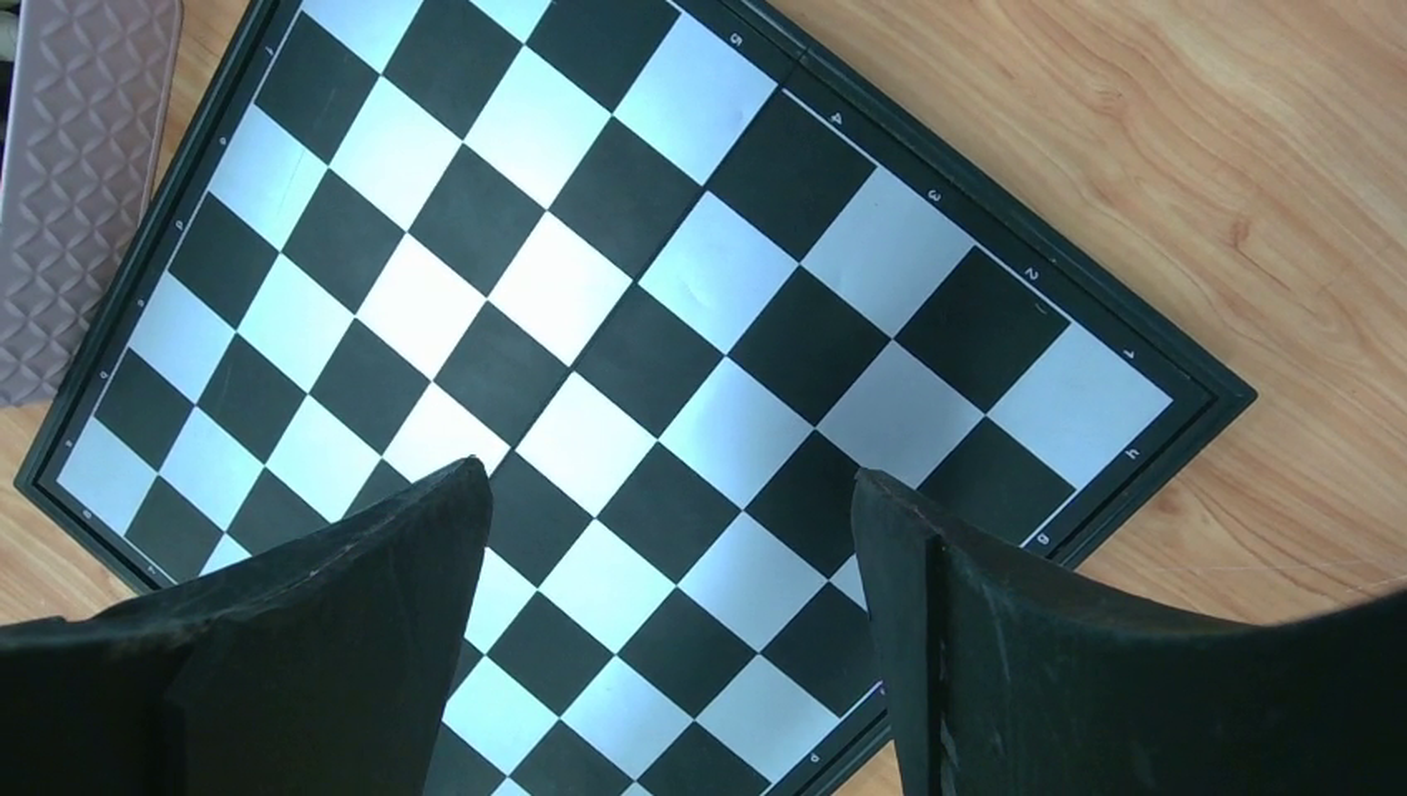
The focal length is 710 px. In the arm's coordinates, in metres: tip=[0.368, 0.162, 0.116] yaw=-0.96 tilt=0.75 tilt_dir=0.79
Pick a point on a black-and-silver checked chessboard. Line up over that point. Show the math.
Black-and-silver checked chessboard: at (559, 239)
Going straight down, the gripper lands at: (721, 416)
Error right in the picture ≈ -0.051 m
Error up in the picture ≈ 0.056 m
Picture right, in the arm's axes = (cos(yaw), sin(yaw)) = (cos(-0.96), sin(-0.96)) = (0.574, -0.819)
Picture up, in the arm's axes = (-sin(yaw), cos(yaw)) = (0.819, 0.574)
Move = error right × picture right + error up × picture up = -0.051 × (0.574, -0.819) + 0.056 × (0.819, 0.574) = (0.017, 0.074) m
Goal = tip + move = (0.368, 0.162) + (0.017, 0.074) = (0.385, 0.236) m
Length of the move = √(0.017² + 0.074²) = 0.076 m
Already lined up (within 0.02 m)? 0.076 ≥ 0.02, so no
